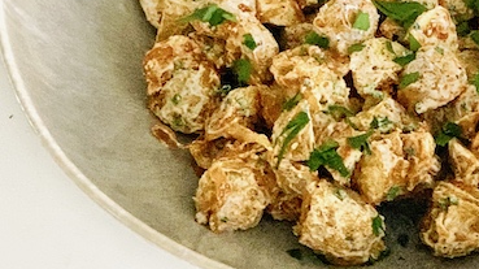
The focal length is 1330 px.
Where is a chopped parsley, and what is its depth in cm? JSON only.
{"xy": [401, 11], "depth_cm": 52.3}
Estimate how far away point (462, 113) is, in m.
0.51
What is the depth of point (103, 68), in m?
0.52
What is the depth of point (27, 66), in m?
0.49
